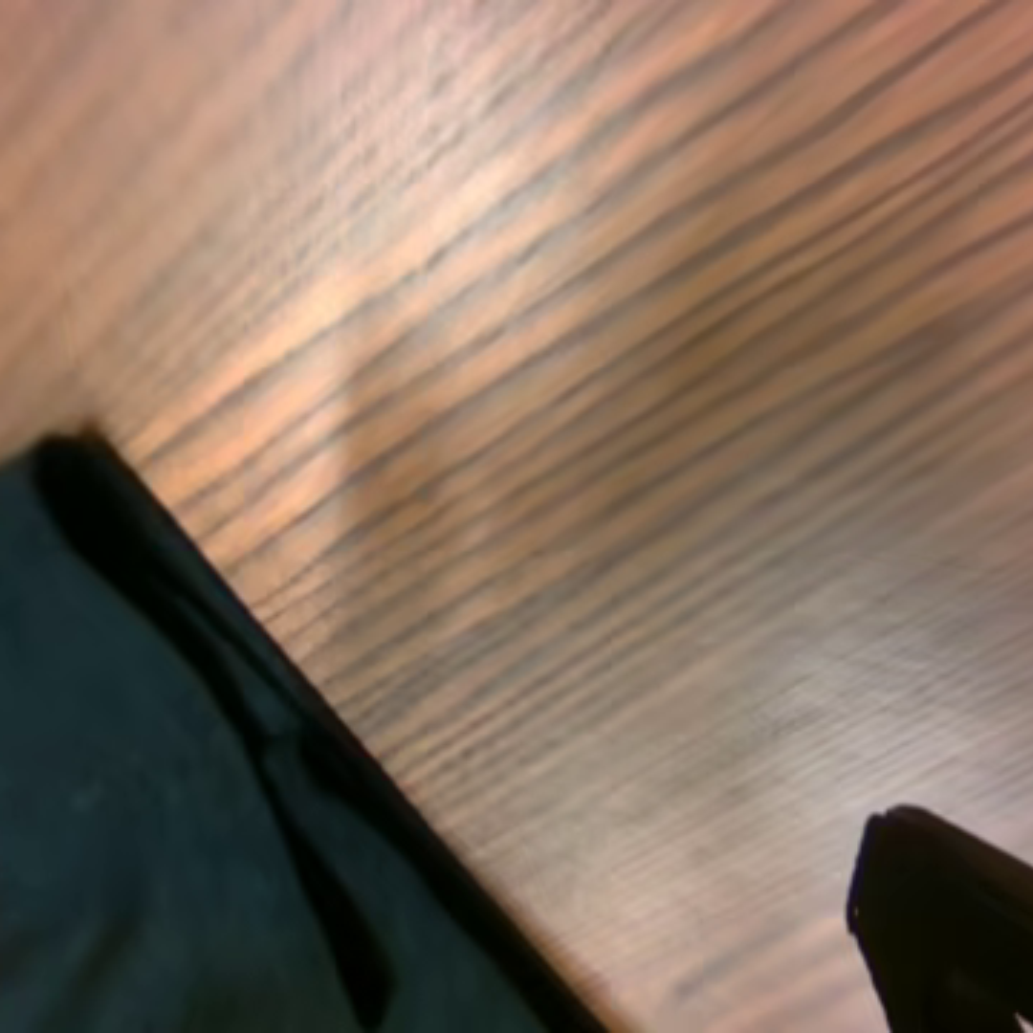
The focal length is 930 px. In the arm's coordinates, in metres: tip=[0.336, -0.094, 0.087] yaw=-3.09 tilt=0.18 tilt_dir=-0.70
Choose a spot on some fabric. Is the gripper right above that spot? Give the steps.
Fabric: at (35, 678)
Going straight down, the gripper lands at: (486, 545)
Gap right in the image ≈ -0.103 m
Gap up in the image ≈ -0.039 m
Image right, in the arm's axes = (cos(yaw), sin(yaw)) = (cos(-3.09), sin(-3.09)) = (-0.999, -0.052)
Image up, in the arm's axes = (-sin(yaw), cos(yaw)) = (0.052, -0.999)
Move = gap right × image right + gap up × image up = -0.103 × (-0.999, -0.052) + (-0.039) × (0.052, -0.999) = (0.101, 0.044) m
Goal = tip + move = (0.336, -0.094) + (0.101, 0.044) = (0.437, -0.050) m
Distance to move = √(0.101² + 0.044²) = 0.110 m
Lined up (within 0.02 m)? 0.110 ≥ 0.02, so no
